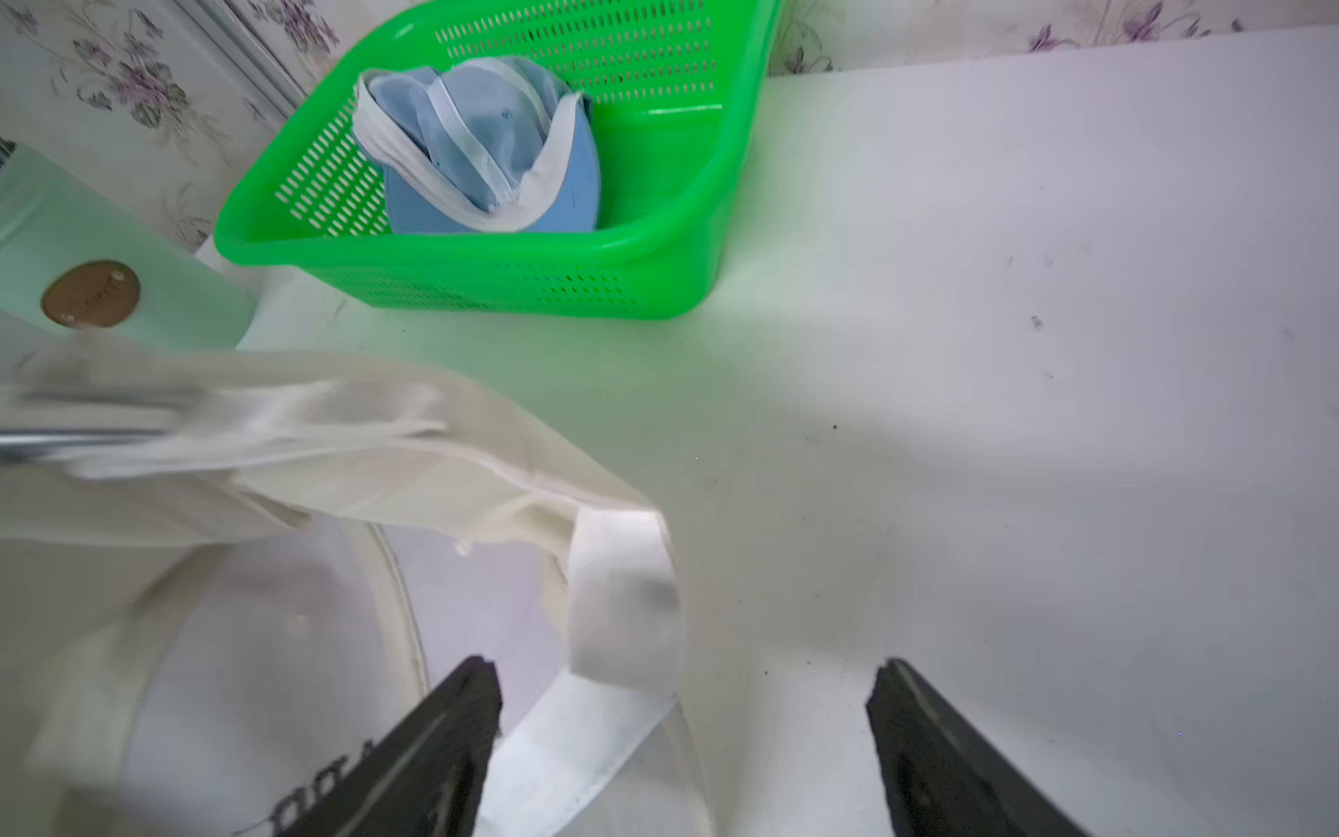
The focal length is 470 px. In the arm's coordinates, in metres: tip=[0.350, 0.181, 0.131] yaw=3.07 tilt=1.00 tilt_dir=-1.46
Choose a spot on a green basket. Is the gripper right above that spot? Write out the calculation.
Green basket: pixel (667, 62)
Where the gripper would land: (755, 690)
Offset right in the picture ~ -0.032 m
Offset up in the picture ~ 0.398 m
Picture right, in the arm's axes = (cos(yaw), sin(yaw)) = (cos(3.07), sin(3.07)) = (-0.997, 0.072)
Picture up, in the arm's axes = (-sin(yaw), cos(yaw)) = (-0.072, -0.997)
Move = offset right * picture right + offset up * picture up = -0.032 * (-0.997, 0.072) + 0.398 * (-0.072, -0.997) = (0.003, -0.399) m
Goal = tip + move = (0.350, 0.181) + (0.003, -0.399) = (0.353, -0.218) m
Distance to move = sqrt(0.003**2 + (-0.399)**2) = 0.399 m
Lined up (within 0.02 m)? 0.399 >= 0.02, so no
